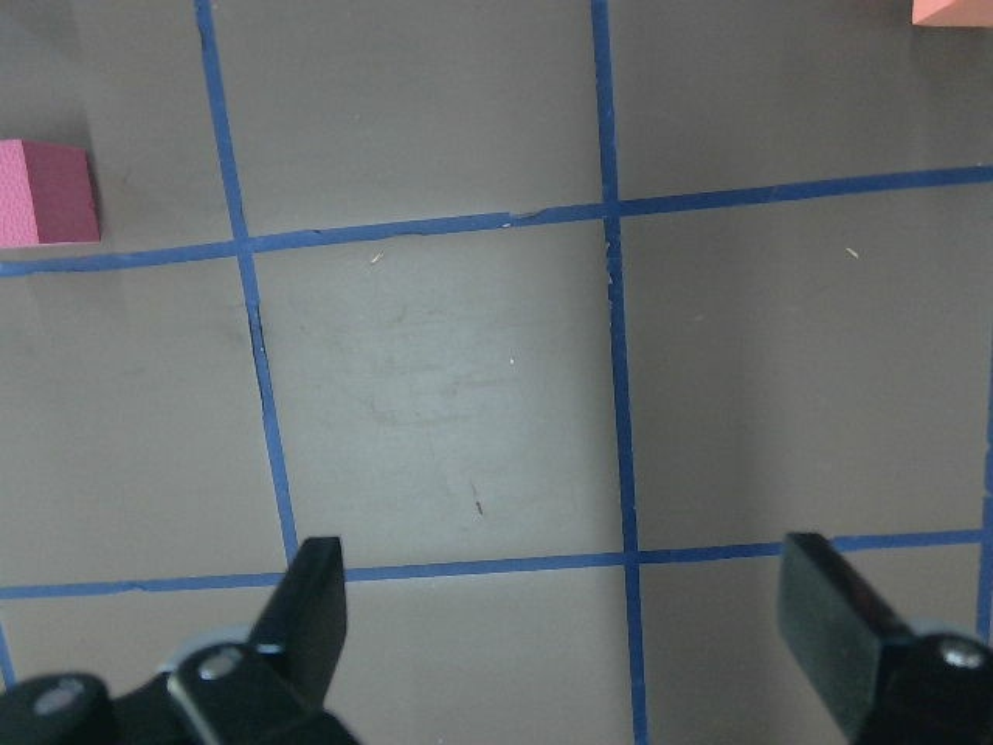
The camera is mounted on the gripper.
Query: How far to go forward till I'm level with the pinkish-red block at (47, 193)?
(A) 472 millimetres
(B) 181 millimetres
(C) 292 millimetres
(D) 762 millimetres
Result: C
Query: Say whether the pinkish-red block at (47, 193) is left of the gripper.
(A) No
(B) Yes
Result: B
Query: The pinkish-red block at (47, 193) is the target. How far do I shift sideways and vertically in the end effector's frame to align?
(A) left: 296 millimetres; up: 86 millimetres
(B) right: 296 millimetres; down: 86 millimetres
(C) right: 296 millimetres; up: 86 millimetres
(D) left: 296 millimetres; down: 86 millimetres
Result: A
